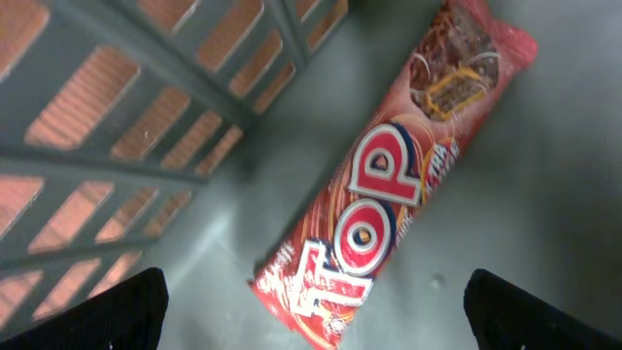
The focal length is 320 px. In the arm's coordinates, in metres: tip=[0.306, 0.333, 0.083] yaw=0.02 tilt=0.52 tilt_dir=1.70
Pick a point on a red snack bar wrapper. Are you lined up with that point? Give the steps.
Red snack bar wrapper: at (314, 281)
Going straight down, the gripper lands at: (317, 258)
Offset right in the image ≈ -0.001 m
Offset up in the image ≈ -0.010 m
Image right, in the arm's axes = (cos(yaw), sin(yaw)) = (cos(0.02), sin(0.02)) = (1.000, 0.020)
Image up, in the arm's axes = (-sin(yaw), cos(yaw)) = (-0.020, 1.000)
Move = offset right × image right + offset up × image up = -0.001 × (1.000, 0.020) + (-0.010) × (-0.020, 1.000) = (-0.001, -0.010) m
New position = tip + move = (0.306, 0.333) + (-0.001, -0.010) = (0.305, 0.323) m
Length of the move = √((-0.001)² + (-0.010)²) = 0.010 m
Lined up (within 0.02 m)? 0.010 < 0.02, so yes
